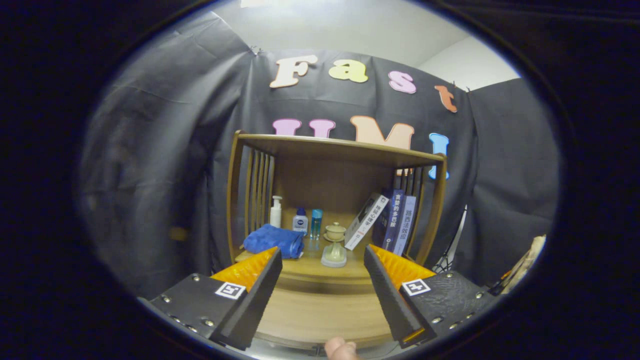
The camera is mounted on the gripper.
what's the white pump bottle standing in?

the wooden shelf

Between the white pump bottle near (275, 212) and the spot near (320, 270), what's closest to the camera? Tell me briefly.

The spot near (320, 270) is nearer the lens.

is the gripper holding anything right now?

no, its jaws are open and there's nothing between them.

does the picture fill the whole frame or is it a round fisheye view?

round fisheye view with black edges

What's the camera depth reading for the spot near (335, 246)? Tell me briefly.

459 millimeters from the camera.

